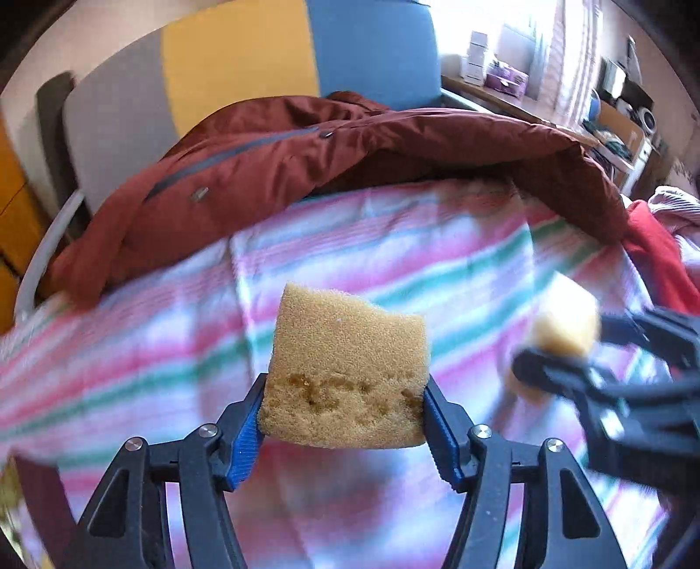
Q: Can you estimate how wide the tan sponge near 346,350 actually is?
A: 5.6 centimetres.
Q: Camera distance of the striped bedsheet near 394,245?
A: 19.8 centimetres.
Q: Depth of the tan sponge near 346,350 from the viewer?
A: 9.1 centimetres.
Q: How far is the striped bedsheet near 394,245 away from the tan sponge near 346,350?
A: 12.8 centimetres.
